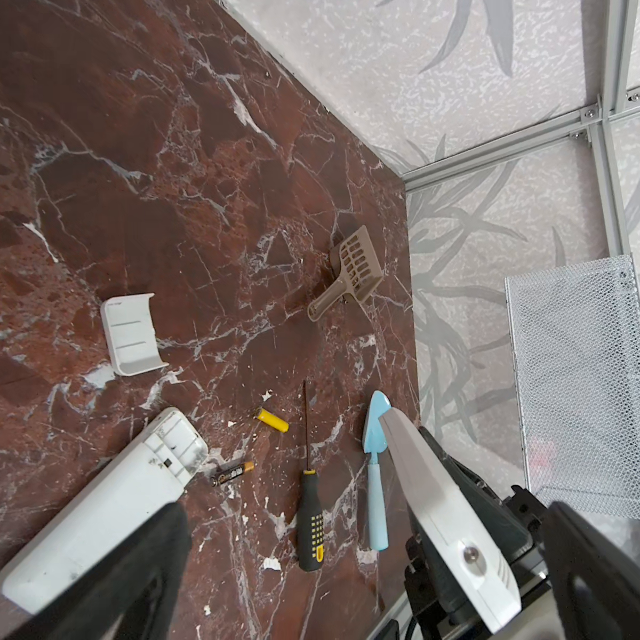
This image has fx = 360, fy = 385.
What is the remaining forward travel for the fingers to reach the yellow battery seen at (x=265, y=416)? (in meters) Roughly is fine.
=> 0.23 meters
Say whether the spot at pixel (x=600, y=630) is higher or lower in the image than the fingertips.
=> lower
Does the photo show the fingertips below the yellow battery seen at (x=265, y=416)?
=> yes
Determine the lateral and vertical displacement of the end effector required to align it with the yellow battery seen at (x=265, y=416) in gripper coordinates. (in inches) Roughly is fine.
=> left: 4 inches; down: 6 inches
